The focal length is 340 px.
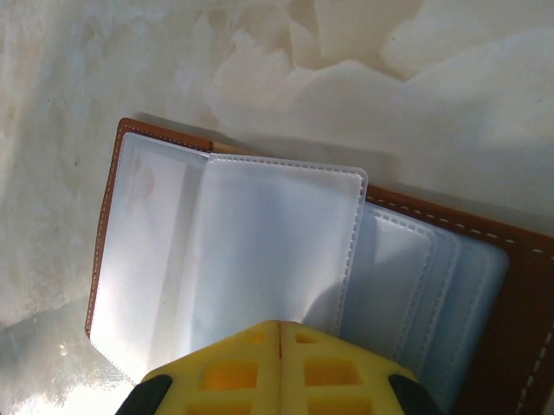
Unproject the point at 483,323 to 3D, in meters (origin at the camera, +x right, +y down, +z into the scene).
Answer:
(0.043, 0.024, 0.071)

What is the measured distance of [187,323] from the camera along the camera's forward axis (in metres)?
0.12

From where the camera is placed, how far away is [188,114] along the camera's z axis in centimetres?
12.9

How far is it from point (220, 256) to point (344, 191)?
46mm

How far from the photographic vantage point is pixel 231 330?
10.5 cm

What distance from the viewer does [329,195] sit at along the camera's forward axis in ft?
0.29

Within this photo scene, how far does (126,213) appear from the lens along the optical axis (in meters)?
0.14

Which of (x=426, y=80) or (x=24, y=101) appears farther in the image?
(x=24, y=101)

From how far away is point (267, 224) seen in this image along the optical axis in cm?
9.8

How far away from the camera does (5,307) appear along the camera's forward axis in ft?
0.77

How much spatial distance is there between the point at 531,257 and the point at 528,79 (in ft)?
0.12

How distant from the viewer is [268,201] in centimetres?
9.8

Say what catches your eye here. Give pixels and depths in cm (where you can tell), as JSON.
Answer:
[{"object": "leather cover", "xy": [519, 285], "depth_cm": 6.8}, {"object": "raised clear sleeve", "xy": [268, 250]}]

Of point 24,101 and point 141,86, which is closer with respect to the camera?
point 141,86

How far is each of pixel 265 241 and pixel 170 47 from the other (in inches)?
3.65

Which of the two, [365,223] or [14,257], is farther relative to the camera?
[14,257]

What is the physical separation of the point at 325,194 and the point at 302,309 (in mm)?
32

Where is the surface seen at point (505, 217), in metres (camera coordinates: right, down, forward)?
(0.048, 0.001, 0.071)
